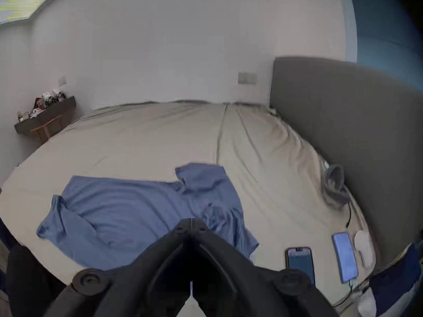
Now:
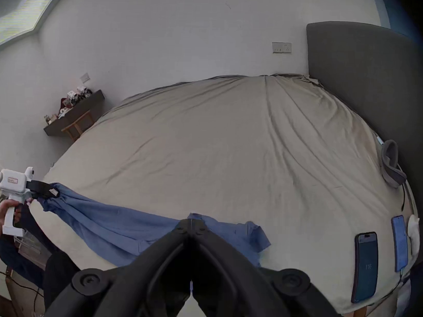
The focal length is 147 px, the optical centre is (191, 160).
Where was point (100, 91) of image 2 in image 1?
[73, 97]
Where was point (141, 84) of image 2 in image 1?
[112, 98]
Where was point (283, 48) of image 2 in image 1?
[248, 79]
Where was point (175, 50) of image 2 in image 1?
[148, 70]
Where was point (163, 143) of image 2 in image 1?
[121, 159]
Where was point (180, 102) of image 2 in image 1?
[143, 122]
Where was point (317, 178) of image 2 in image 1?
[250, 198]
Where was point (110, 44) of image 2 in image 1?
[91, 53]
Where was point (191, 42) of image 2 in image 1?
[164, 64]
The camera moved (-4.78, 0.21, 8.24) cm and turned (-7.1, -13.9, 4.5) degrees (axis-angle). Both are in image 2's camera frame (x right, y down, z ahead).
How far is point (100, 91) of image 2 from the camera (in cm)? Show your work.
Same point in image 1: (73, 97)
Lens distortion: too large to triangulate
Estimated depth ≈ 150.2 cm
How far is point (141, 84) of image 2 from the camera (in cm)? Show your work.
Same point in image 1: (112, 98)
Lens distortion: too large to triangulate
Estimated depth ≈ 139.7 cm
